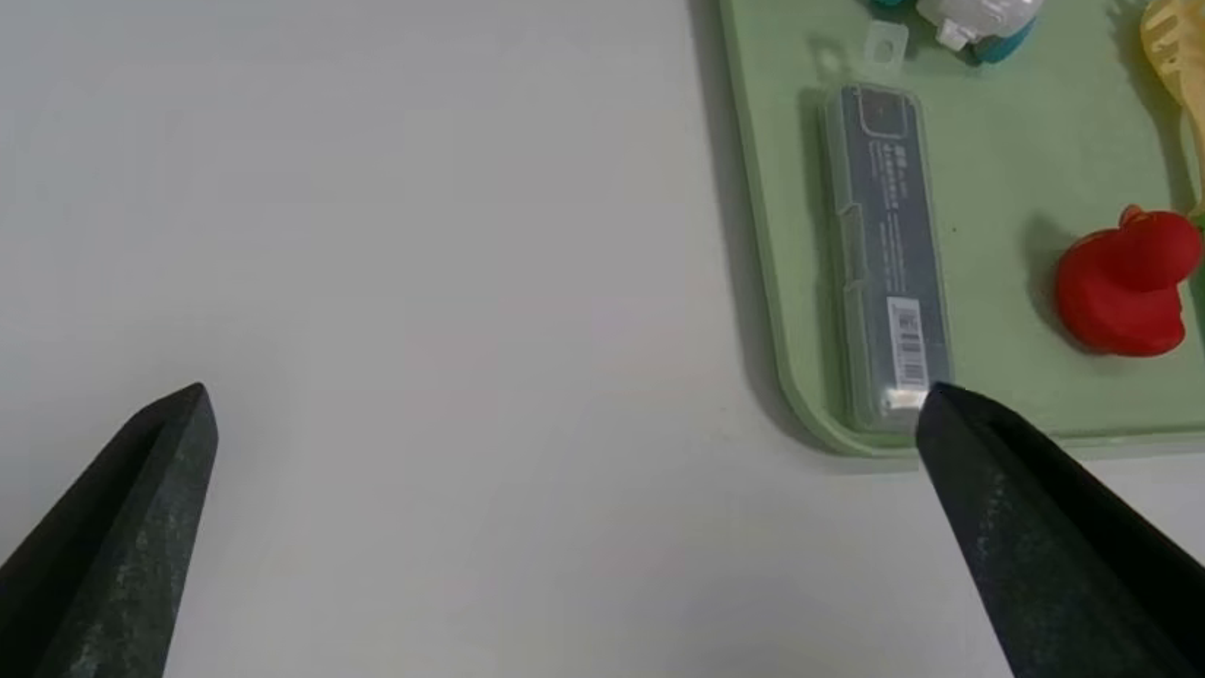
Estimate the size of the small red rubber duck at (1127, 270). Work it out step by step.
Real span ≈ 5.0 cm
Opposite edges: (1108, 352), (1142, 210)
Apparent span = √((1142 − 1108)² + (352 − 210)²) = 146 px
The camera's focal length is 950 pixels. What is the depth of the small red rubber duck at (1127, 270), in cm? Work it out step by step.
Distance from the camera = focal length × real span / apparent span = 950 × 5.0 / 146 = 32.5 cm
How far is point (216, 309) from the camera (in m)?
0.279
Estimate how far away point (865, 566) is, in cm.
31.3
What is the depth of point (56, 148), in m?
0.277
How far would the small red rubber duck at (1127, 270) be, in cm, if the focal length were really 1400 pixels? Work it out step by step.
Distance from the camera = focal length × real span / apparent span = 1400 × 5.0 / 146 = 47.9 cm
